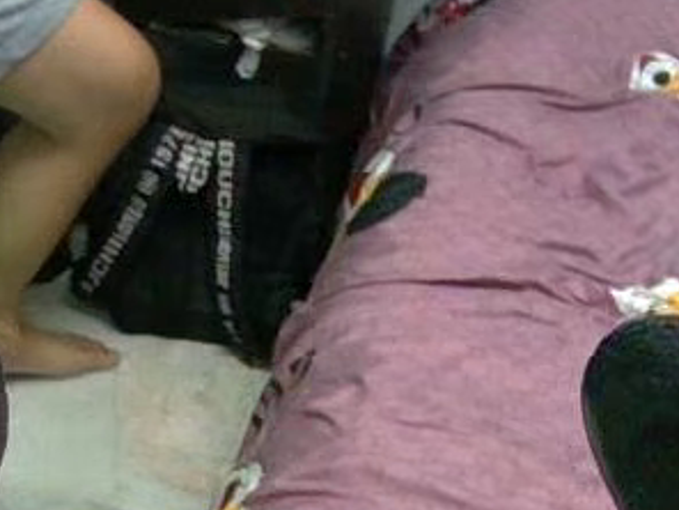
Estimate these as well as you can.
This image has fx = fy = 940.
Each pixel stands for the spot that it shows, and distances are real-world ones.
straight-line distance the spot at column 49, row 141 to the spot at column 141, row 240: 11 inches
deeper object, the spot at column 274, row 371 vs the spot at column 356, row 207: the spot at column 356, row 207
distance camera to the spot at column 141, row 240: 46 inches
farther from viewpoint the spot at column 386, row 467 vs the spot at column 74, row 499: the spot at column 74, row 499
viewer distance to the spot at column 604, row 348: 4 inches
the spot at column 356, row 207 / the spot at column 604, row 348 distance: 32 inches
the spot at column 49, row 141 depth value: 36 inches
